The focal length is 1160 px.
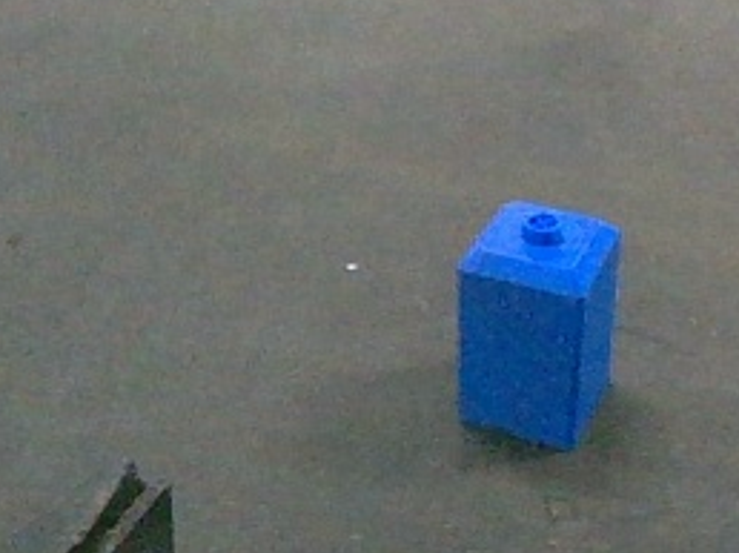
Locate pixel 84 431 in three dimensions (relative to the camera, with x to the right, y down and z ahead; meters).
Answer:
(-0.097, 0.054, 0.426)

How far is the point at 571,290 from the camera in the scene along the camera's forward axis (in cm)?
36.1

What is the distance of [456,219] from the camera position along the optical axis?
1.746 ft

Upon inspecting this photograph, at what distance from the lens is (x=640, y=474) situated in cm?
38.6

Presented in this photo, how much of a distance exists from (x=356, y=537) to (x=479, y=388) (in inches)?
2.59

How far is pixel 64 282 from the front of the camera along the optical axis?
1.654 ft

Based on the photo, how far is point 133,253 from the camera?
0.522 meters

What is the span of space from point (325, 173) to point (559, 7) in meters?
0.274

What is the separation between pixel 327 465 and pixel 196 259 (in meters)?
0.147

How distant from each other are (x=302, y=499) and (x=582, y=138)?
0.943 ft

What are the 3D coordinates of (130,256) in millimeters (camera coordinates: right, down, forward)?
(-101, -9, 520)

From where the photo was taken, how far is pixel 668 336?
448 millimetres

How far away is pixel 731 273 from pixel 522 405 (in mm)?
144

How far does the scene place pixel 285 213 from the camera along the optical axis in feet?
1.779

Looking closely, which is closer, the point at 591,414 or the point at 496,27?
the point at 591,414

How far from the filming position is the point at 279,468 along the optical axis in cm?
40.3

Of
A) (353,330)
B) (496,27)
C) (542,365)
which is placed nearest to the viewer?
(542,365)

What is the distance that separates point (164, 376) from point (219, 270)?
0.232 feet

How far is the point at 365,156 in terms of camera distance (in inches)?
23.21

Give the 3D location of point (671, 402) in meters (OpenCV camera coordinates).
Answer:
(0.111, 0.047, 0.415)

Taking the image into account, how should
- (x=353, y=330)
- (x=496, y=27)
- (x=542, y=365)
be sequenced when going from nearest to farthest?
(x=542, y=365) → (x=353, y=330) → (x=496, y=27)

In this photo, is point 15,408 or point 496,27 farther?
point 496,27
